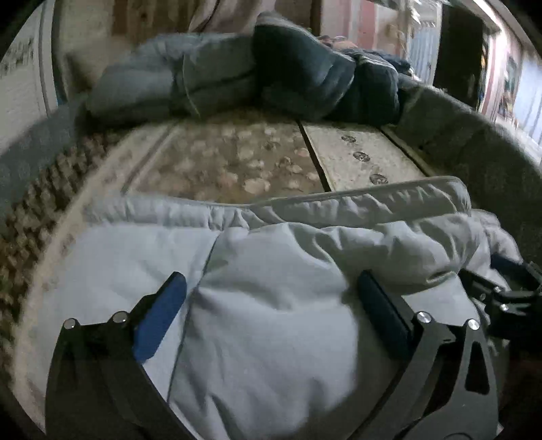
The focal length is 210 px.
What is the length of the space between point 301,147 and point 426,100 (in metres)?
0.508

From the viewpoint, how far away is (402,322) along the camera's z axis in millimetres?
66

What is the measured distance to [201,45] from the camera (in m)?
0.628

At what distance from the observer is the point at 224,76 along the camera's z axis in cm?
62.6

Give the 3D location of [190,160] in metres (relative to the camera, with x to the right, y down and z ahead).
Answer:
(-0.183, -0.136, 0.450)

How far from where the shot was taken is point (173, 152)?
0.486 meters

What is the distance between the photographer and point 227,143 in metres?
0.500

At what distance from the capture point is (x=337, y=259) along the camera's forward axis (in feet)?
0.404

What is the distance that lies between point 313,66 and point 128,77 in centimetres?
74.8

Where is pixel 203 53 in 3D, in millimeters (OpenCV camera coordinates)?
(-257, -643, 603)

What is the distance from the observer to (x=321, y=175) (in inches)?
16.22

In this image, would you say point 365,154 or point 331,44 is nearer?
point 365,154

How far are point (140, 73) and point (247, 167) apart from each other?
737 millimetres

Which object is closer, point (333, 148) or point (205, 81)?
point (333, 148)

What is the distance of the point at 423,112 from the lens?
1.627ft

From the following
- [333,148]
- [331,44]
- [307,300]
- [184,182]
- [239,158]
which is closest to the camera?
[307,300]

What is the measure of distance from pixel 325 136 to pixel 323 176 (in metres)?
0.222

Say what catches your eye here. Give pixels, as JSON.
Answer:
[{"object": "large pale puffy padded garment", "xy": [271, 321]}]
